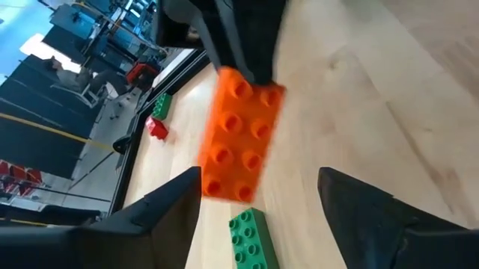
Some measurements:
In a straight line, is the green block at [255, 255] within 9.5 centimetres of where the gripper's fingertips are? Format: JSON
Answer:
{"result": false}
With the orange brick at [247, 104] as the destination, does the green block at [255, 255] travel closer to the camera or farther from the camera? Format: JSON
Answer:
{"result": "closer"}
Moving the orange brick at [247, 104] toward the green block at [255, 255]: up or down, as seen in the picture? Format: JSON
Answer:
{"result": "down"}
